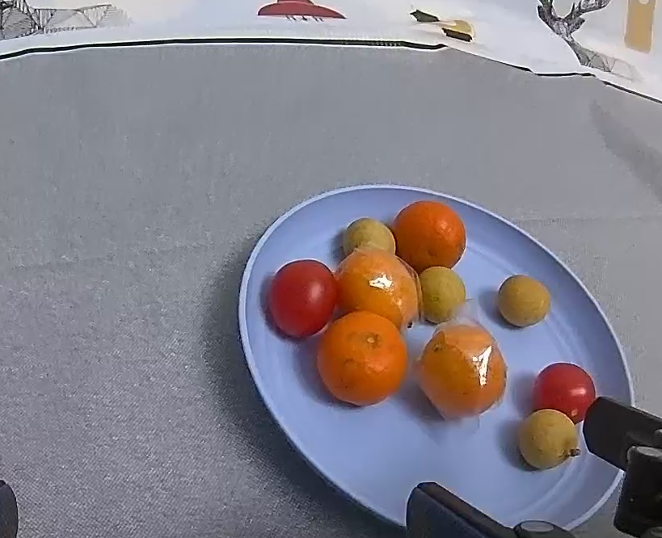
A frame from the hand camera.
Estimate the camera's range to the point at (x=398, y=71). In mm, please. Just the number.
475

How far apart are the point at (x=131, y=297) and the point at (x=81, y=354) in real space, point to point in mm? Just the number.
40

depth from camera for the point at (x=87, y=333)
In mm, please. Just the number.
247

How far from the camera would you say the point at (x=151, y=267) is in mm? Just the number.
284

